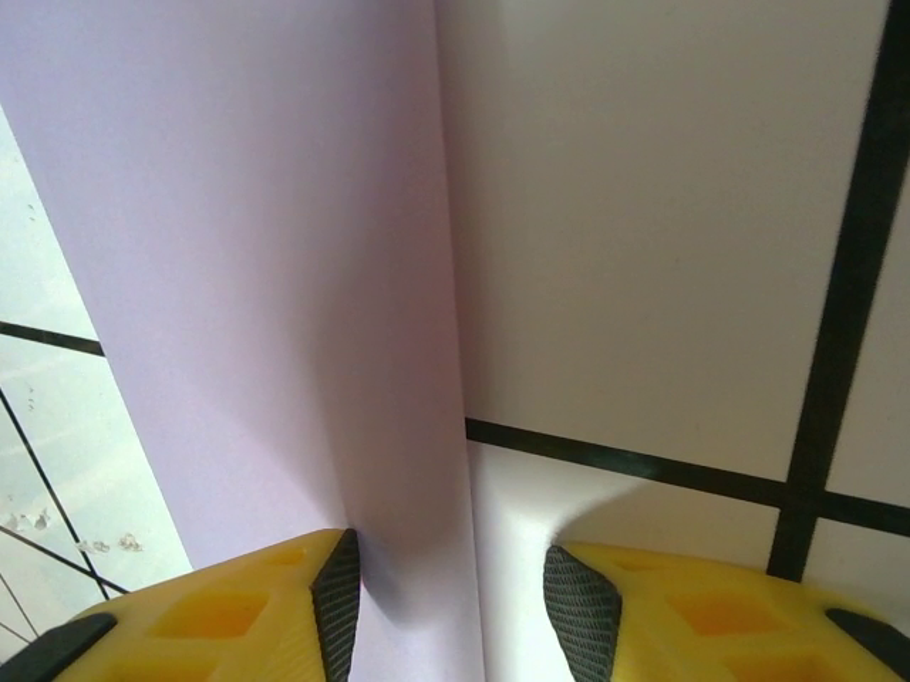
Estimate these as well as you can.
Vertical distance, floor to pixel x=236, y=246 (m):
0.000
